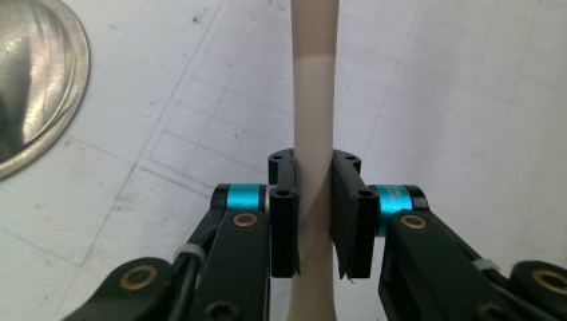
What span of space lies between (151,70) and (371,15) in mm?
151

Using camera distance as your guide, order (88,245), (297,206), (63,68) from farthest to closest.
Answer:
1. (63,68)
2. (88,245)
3. (297,206)

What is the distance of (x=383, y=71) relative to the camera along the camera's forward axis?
0.605ft

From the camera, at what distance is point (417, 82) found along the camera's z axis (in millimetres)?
182

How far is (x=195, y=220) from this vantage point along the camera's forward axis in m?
0.168

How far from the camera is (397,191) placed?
80 mm

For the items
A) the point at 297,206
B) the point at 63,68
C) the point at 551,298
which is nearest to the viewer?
the point at 551,298

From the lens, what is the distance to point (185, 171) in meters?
0.174

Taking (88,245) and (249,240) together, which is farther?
(88,245)

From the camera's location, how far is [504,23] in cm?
18.9

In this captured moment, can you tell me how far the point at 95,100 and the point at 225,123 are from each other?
8.8cm

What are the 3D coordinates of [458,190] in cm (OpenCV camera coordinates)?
(10.1, 1.7, 16.7)

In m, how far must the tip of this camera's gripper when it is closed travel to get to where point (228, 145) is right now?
0.079

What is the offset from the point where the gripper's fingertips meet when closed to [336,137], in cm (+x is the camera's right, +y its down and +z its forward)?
(2.2, -2.2, 6.3)

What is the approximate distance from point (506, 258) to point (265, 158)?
14.5cm

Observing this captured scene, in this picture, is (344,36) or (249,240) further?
(344,36)

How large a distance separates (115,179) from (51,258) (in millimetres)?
56

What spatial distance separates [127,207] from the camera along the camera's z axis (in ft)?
0.560

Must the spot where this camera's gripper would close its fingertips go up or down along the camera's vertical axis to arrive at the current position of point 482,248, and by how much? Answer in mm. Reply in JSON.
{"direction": "down", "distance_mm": 41}

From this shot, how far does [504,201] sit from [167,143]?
7.92 inches

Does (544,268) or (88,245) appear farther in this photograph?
(88,245)

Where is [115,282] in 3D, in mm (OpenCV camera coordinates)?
(-30, 22, 51)

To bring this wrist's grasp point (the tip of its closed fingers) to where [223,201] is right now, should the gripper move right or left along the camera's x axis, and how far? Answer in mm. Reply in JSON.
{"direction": "left", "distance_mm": 27}

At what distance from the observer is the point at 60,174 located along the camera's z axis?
17.7 centimetres

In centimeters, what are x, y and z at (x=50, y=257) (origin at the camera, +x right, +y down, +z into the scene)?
(-13.4, 5.6, 16.6)

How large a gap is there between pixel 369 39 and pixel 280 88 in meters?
0.068

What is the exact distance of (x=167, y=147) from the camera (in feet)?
0.585
